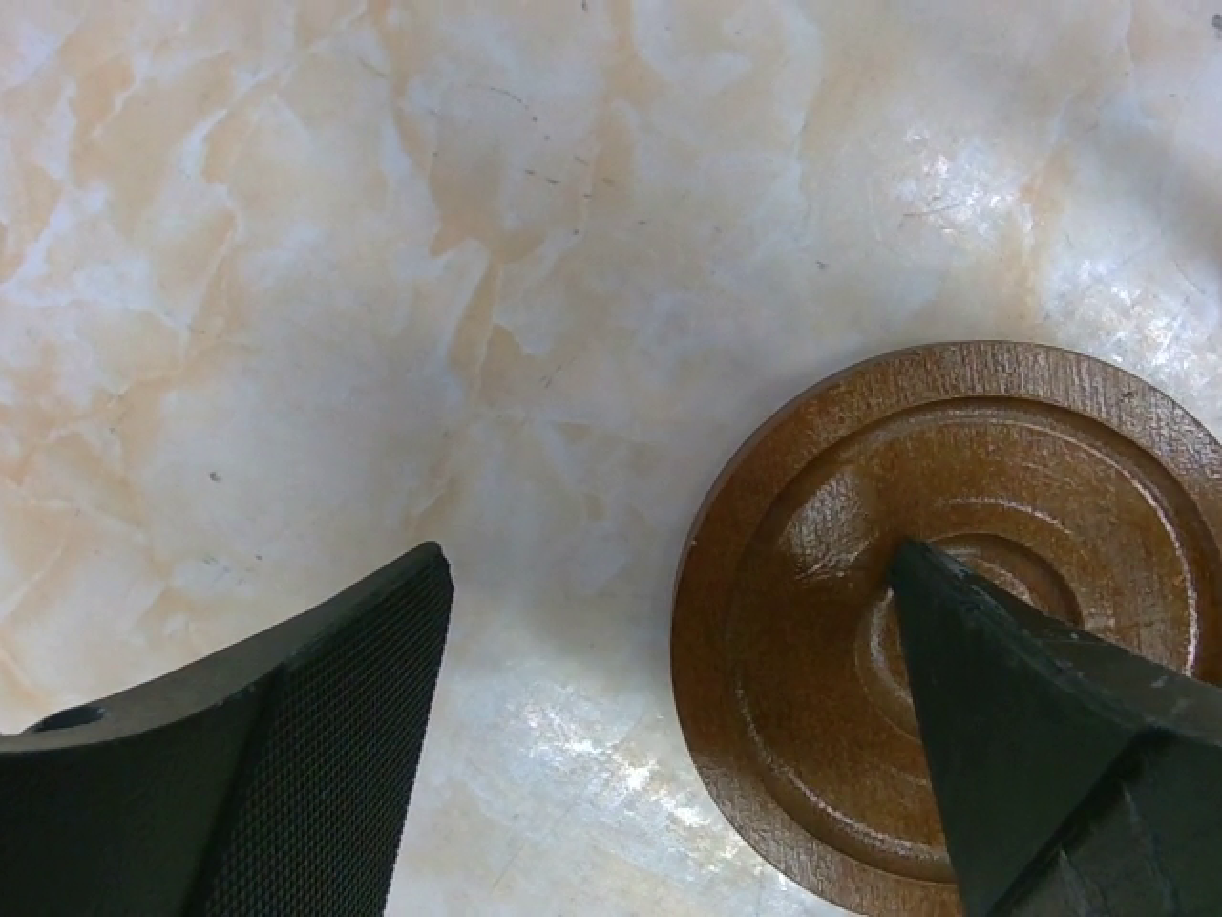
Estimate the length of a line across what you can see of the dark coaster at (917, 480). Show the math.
Physical size ≈ 11.0 cm
Edge pixels: (699, 775), (1209, 432)
Size in the image = √((1209 - 699)² + (775 - 432)²) = 615 px
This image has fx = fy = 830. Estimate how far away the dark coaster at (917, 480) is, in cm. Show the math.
Depth = focal length · physical size / size in the image = 830 · 11.0 / 615 = 14.8 cm
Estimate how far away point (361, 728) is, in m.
0.11
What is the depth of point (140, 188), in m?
0.15
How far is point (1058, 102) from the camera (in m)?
0.14
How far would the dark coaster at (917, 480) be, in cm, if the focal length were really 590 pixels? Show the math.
Depth = focal length · physical size / size in the image = 590 · 11.0 / 615 = 10.6 cm
